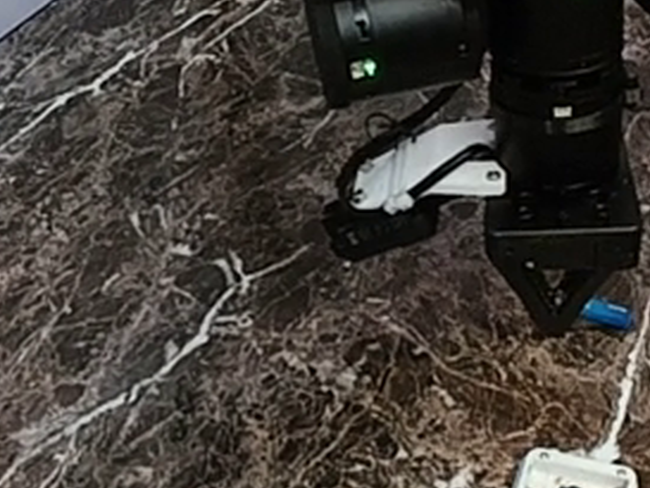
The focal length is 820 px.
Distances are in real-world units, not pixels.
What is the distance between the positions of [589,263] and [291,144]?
267 millimetres

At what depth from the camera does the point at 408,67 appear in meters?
0.29

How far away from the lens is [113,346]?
1.443 feet

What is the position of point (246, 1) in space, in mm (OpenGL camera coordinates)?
(-67, 211, -688)

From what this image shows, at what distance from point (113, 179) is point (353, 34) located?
0.30 m

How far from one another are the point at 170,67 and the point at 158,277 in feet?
0.74

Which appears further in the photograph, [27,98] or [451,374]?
[27,98]

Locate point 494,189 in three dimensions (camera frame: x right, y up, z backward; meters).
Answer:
(0.072, 0.022, -0.342)

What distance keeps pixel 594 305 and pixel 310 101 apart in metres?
0.26

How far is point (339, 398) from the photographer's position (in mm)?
403

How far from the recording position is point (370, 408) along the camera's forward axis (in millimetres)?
398

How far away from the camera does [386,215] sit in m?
0.37

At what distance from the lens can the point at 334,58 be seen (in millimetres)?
281

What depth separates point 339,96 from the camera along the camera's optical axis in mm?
293

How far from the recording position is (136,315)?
0.45 meters

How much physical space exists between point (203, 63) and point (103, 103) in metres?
0.09

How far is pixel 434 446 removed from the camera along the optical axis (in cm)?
37.8

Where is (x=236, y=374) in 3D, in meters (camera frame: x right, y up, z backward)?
(-0.044, -0.068, -0.419)

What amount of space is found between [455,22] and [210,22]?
43.1cm

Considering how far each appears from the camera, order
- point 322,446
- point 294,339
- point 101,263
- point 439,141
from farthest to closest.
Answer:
point 101,263
point 294,339
point 322,446
point 439,141

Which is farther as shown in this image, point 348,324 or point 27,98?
point 27,98

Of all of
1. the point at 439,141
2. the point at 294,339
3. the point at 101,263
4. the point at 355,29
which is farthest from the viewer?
the point at 101,263

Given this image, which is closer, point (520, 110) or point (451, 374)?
point (520, 110)
